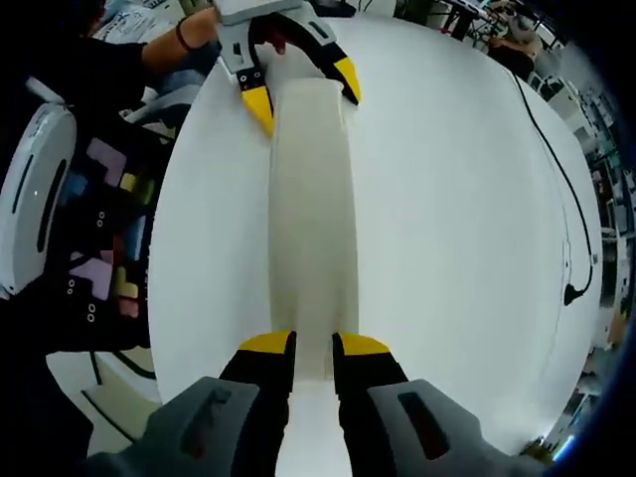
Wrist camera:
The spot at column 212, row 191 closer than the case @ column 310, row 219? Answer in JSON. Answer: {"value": false}
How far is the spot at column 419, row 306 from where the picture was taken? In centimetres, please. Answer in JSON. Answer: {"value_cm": 15}
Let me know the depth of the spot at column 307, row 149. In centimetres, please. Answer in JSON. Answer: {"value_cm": 14}
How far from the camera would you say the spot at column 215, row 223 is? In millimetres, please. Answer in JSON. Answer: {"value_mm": 161}
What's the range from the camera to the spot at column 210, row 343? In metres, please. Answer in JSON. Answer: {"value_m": 0.15}
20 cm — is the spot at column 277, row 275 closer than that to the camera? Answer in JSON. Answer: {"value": true}
